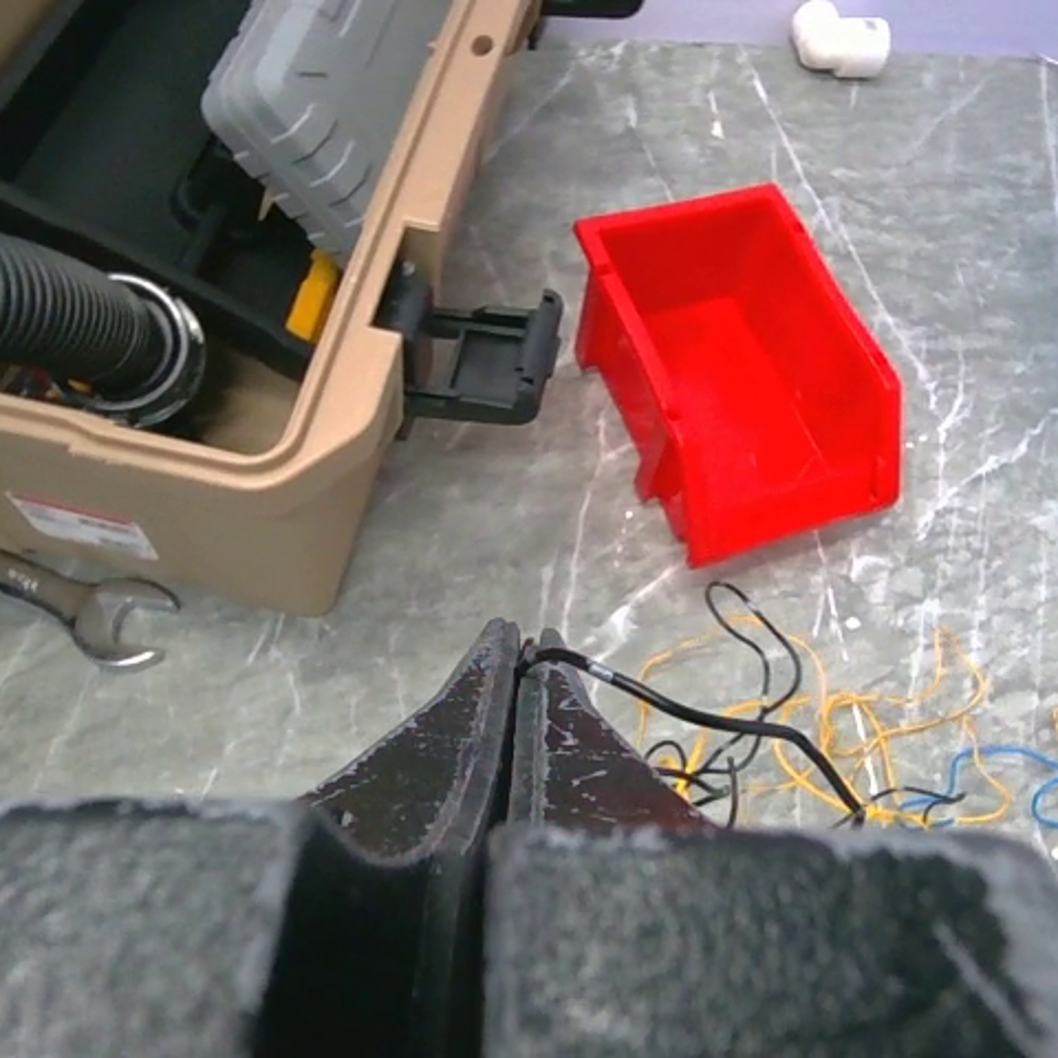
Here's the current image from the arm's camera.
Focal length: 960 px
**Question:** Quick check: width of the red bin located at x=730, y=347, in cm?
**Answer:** 13 cm.

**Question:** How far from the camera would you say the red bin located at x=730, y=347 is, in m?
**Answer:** 0.56 m.

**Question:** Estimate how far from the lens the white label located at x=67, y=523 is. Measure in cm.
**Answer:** 38 cm.

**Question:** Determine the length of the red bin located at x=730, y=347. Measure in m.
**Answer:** 0.18 m.

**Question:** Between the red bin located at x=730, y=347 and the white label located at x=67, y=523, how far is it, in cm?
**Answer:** 36 cm.

